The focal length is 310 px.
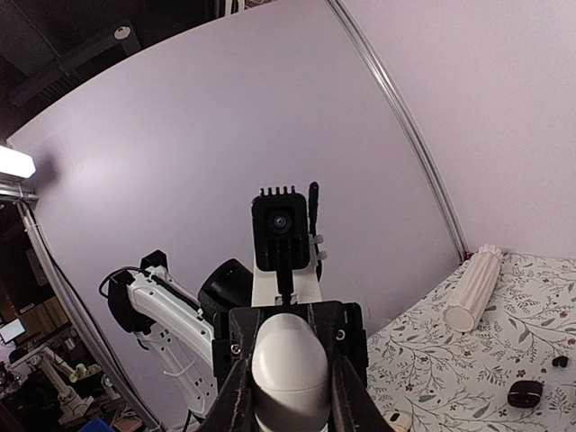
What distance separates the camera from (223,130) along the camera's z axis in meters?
0.719

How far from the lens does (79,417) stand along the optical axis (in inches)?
34.00

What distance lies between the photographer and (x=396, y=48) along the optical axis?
711 millimetres

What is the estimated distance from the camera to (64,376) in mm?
922

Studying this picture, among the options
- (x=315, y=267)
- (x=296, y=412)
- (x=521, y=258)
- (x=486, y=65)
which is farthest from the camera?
(x=521, y=258)

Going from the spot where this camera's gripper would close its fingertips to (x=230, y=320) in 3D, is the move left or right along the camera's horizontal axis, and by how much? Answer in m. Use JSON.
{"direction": "left", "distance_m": 0.036}

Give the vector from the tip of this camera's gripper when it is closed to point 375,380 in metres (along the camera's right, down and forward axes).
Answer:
(0.175, 0.286, 0.455)

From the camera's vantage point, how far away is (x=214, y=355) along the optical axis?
18.3 cm

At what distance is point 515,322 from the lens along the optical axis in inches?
17.93

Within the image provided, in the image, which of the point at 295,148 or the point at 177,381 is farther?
the point at 295,148

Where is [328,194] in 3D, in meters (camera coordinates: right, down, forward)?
(0.098, -0.049, 0.773)

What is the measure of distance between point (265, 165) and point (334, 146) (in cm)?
18.7

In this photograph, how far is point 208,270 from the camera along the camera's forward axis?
702mm

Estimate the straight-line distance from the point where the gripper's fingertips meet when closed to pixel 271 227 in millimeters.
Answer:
109

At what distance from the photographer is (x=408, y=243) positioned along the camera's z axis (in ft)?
2.697

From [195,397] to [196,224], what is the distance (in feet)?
1.286

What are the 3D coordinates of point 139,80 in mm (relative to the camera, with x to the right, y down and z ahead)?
(-382, -342, 672)

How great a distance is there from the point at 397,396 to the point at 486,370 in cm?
16.8

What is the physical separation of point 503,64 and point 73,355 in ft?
4.600

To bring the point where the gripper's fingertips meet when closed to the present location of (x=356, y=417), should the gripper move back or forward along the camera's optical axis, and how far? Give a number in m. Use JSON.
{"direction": "back", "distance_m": 0.034}

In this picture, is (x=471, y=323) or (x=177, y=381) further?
(x=471, y=323)

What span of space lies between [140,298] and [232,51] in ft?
2.142

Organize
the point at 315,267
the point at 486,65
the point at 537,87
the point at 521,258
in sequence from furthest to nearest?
the point at 521,258
the point at 486,65
the point at 537,87
the point at 315,267

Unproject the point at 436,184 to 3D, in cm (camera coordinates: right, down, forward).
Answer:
(43.2, -8.9, 82.7)

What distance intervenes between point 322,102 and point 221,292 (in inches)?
25.48

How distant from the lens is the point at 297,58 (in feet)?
2.512

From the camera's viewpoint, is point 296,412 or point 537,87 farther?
point 537,87
